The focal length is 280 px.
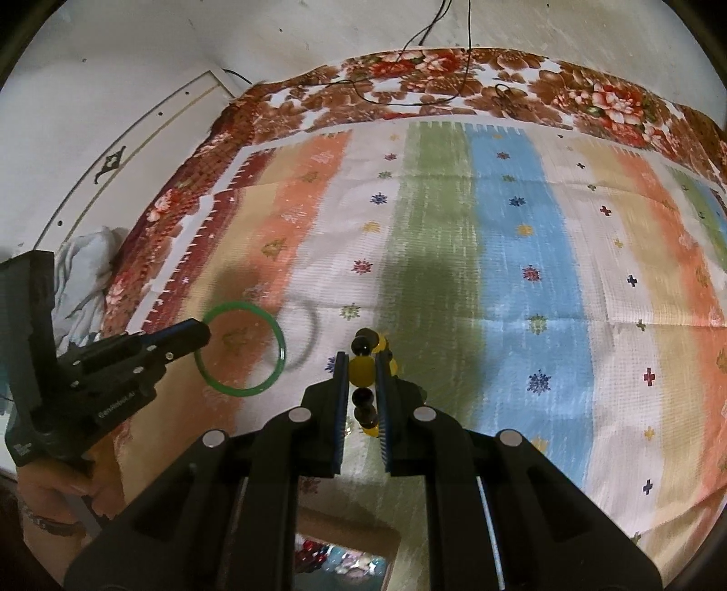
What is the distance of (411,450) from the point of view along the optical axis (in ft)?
0.211

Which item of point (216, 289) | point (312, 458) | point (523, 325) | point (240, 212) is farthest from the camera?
point (240, 212)

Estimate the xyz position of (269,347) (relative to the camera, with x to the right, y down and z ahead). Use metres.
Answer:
(-0.103, 0.057, 0.288)

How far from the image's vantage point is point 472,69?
1.758 ft

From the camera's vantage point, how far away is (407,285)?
0.952 feet

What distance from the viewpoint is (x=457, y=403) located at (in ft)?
0.707

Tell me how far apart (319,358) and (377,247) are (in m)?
0.144

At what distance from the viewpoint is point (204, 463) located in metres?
0.050

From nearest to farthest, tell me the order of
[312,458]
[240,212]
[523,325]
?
1. [312,458]
2. [523,325]
3. [240,212]

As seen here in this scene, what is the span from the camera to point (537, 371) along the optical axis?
20.8 centimetres

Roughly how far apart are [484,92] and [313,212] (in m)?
0.532

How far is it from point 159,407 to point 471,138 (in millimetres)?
633

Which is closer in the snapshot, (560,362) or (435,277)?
(560,362)

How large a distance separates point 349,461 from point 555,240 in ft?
1.059

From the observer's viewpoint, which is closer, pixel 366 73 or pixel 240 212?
pixel 240 212

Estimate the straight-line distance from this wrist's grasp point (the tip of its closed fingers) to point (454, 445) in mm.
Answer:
73

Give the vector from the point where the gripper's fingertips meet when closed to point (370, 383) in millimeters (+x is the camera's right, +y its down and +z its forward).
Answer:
(2, 1, -15)

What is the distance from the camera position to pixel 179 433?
245mm

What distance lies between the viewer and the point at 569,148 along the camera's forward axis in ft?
1.154

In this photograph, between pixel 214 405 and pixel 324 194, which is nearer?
pixel 214 405

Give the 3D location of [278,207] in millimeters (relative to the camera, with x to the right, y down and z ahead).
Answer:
(-136, -138, 418)

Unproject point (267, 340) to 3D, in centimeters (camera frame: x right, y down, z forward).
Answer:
(-10.6, 5.1, 29.3)

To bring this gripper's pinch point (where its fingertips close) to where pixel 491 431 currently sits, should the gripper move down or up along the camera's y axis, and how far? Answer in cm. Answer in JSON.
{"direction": "down", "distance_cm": 7.7}

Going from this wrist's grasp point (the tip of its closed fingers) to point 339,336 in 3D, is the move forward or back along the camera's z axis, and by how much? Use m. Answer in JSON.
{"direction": "forward", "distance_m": 0.147}

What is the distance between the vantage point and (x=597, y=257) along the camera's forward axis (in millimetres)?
241

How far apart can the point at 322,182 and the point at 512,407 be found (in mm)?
408

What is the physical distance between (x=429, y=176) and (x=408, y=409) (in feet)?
1.224
